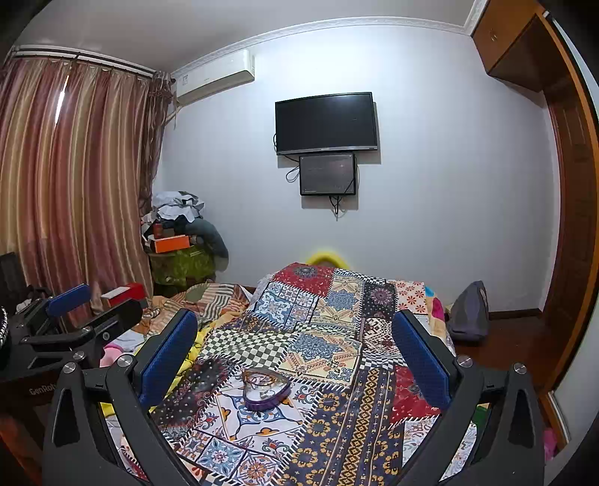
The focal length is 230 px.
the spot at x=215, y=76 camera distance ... 1.6 m
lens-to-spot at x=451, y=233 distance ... 1.4 m
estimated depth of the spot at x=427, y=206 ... 1.4 m
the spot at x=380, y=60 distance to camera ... 1.2 m
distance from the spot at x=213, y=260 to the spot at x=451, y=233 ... 2.0 m
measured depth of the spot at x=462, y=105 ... 1.1 m
